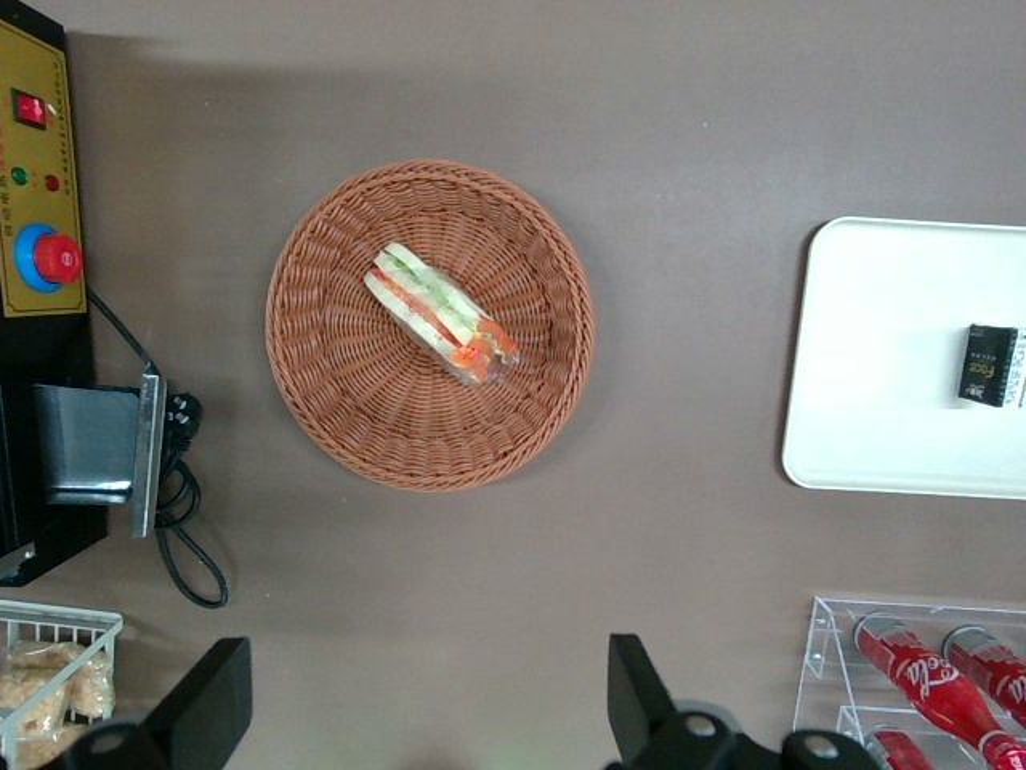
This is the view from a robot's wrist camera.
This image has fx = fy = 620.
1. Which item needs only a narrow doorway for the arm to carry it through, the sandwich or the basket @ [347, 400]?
The sandwich
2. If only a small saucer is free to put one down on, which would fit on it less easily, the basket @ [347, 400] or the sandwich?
The basket
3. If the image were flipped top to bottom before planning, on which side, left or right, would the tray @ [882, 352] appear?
Right
